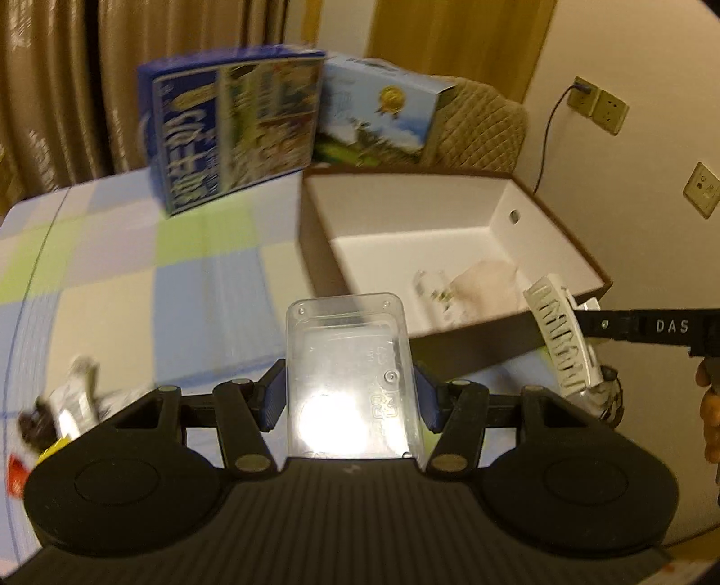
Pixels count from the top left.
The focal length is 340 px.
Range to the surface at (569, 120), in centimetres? ~65.8 centimetres
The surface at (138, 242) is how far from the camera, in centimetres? ~40.7 centimetres
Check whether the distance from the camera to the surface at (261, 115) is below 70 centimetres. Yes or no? yes
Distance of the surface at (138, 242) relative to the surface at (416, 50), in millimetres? ~644 millimetres
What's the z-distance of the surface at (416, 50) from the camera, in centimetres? ~57.8 centimetres
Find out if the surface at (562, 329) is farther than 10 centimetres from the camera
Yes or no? yes
